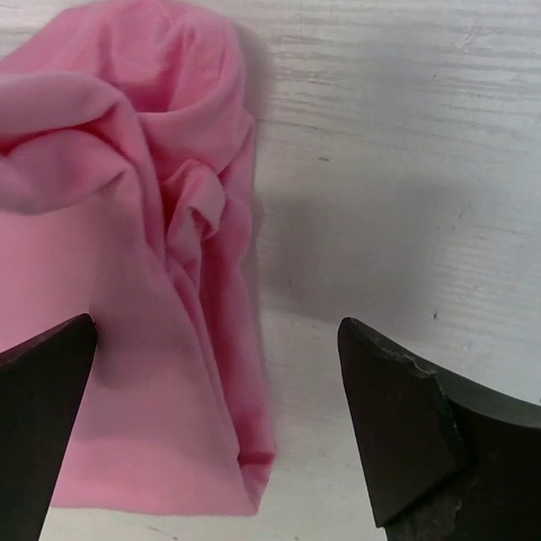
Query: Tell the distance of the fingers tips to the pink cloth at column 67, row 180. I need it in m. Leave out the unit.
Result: 0.065
